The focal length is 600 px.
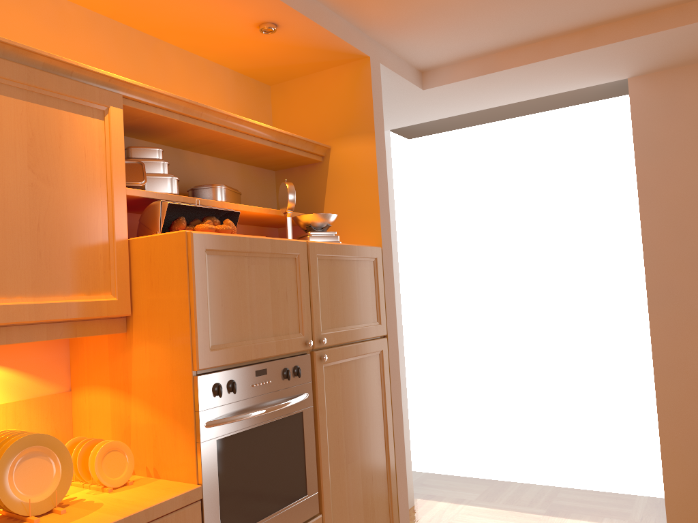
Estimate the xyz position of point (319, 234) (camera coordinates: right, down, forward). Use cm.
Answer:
(-12, -11, 254)

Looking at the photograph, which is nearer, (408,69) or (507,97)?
(408,69)

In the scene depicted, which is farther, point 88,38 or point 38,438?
point 88,38

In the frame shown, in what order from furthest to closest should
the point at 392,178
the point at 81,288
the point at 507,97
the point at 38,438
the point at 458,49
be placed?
the point at 392,178, the point at 507,97, the point at 458,49, the point at 81,288, the point at 38,438

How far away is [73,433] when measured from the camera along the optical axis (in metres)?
2.06

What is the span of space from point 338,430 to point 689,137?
2436 millimetres

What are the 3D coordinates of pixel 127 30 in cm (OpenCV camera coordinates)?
(-88, -91, 240)

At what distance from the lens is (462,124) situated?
4500mm

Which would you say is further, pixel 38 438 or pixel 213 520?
pixel 213 520

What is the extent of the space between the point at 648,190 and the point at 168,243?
2679 millimetres

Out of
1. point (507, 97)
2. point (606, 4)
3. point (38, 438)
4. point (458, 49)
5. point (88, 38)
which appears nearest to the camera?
point (38, 438)

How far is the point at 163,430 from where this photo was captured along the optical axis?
183cm

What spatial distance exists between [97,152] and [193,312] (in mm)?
583

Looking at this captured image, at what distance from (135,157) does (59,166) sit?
0.46 m

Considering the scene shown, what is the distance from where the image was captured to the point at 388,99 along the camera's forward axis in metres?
3.51

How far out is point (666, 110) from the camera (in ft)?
10.8

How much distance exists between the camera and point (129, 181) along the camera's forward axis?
2050 mm

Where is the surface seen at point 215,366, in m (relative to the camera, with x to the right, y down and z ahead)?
(-0.40, 0.32, 1.83)

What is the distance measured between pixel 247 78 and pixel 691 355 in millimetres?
2725

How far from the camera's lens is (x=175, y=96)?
211cm

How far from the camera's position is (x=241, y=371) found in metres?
1.93

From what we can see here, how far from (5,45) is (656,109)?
10.2 ft

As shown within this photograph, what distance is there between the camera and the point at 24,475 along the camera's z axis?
1.56 metres
